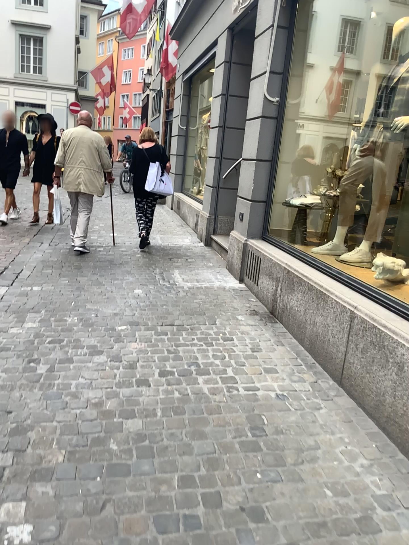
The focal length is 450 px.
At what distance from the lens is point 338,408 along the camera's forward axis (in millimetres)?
2518

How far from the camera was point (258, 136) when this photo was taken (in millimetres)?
4492

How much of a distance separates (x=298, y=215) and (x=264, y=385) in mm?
2566

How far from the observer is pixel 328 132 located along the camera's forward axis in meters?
4.67

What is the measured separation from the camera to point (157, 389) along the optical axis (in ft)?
8.44

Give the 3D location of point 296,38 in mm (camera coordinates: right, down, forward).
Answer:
(886, -2190, 4336)

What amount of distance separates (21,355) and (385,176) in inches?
115

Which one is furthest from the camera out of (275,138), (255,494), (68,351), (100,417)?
(275,138)

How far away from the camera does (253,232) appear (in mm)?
4770

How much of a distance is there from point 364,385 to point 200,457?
1.05 metres

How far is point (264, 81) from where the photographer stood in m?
4.36

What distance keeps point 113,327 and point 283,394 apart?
140cm

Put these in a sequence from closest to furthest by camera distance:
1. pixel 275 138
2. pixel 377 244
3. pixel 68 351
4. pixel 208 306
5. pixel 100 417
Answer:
pixel 100 417 < pixel 68 351 < pixel 377 244 < pixel 208 306 < pixel 275 138

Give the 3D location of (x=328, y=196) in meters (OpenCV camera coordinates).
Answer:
(1.30, -0.74, 4.74)

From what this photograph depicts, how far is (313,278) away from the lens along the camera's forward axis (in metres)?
3.28

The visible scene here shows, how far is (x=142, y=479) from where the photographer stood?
6.18ft

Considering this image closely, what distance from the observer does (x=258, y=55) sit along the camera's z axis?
4418mm

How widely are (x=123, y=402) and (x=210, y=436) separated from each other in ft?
1.71

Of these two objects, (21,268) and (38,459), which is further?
(21,268)

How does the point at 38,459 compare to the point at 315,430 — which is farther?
the point at 315,430

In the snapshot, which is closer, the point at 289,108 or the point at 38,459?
the point at 38,459

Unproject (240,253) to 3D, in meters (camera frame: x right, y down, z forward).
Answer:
(0.39, -0.14, 4.82)

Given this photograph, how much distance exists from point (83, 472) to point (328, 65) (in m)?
4.22
